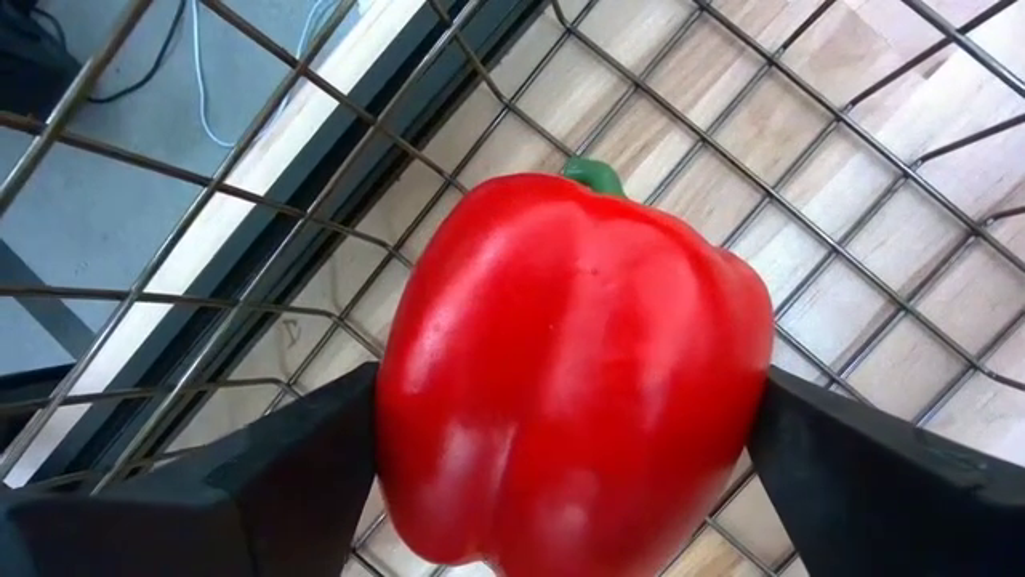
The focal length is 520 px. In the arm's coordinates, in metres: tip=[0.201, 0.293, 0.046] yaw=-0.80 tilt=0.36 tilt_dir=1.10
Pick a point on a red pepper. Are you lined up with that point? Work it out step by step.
Red pepper: pixel (574, 366)
Spot straight below the gripper: (565, 383)
Gap right in the image ~ 0.002 m
Gap up in the image ~ 0.008 m
Image right, in the arm's axes = (cos(yaw), sin(yaw)) = (cos(-0.80), sin(-0.80)) = (0.697, -0.717)
Image up, in the arm's axes = (-sin(yaw), cos(yaw)) = (0.717, 0.697)
Move = gap right * image right + gap up * image up = 0.002 * (0.697, -0.717) + 0.008 * (0.717, 0.697) = (0.007, 0.004) m
Target = tip + move = (0.201, 0.293) + (0.007, 0.004) = (0.208, 0.297) m
Distance to move = sqrt(0.007**2 + 0.004**2) = 0.008 m
Lined up (within 0.02 m)? 0.008 < 0.02, so yes
